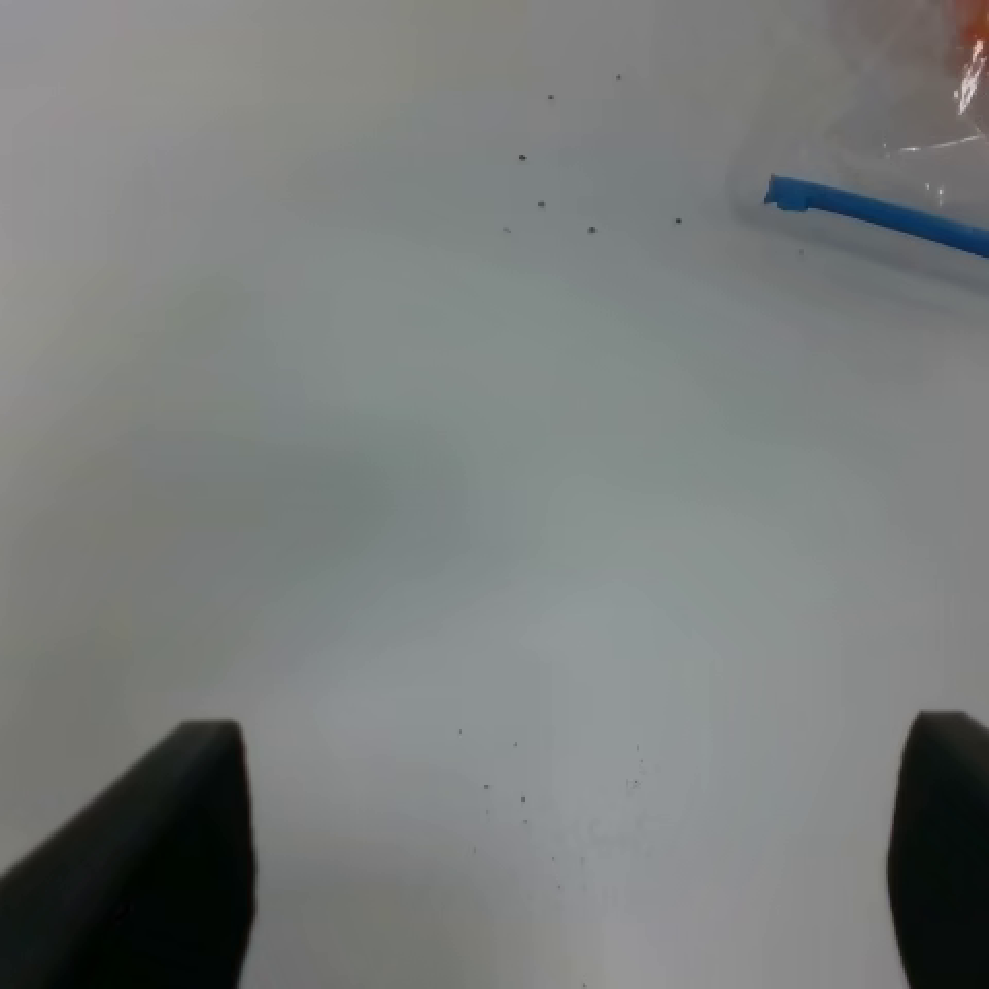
The arm's lateral step to align the jaws with the zip strip located at <961, 235> is 15.5 centimetres right.
Moving straight along its axis, the tool tip reaches the level of the zip strip located at <961, 235> after 36.4 centimetres.
